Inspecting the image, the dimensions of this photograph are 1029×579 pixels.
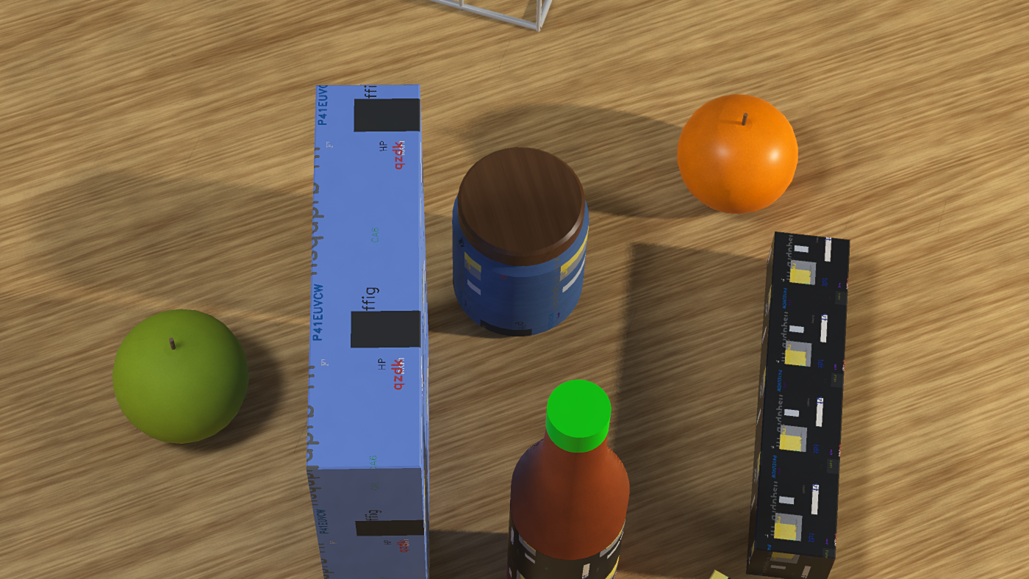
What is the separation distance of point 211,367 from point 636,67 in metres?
0.358

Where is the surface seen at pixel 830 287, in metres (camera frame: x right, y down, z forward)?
(0.185, -0.001, 1.243)

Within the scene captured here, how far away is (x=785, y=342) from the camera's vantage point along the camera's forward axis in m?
1.225

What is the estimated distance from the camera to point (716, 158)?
1260mm

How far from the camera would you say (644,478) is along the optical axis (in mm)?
1225

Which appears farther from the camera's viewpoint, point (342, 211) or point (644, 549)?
point (644, 549)

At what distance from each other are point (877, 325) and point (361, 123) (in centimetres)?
40.3

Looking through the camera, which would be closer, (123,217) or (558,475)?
(558,475)

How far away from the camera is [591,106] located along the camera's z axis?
1.347 meters

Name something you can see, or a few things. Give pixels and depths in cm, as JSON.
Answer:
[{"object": "box", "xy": [369, 335], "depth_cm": 96.3}, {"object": "bottle", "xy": [569, 493], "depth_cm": 103.3}]

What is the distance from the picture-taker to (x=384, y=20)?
54.15 inches

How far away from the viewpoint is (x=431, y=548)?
1.201m

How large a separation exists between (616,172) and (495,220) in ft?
0.513

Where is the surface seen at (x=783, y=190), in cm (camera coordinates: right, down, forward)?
(16.2, -6.0, 128.2)

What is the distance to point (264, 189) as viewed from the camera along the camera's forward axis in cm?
131.2

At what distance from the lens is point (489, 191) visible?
120.0cm

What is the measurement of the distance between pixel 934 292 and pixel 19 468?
21.76 inches

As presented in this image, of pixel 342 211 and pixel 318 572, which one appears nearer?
pixel 342 211
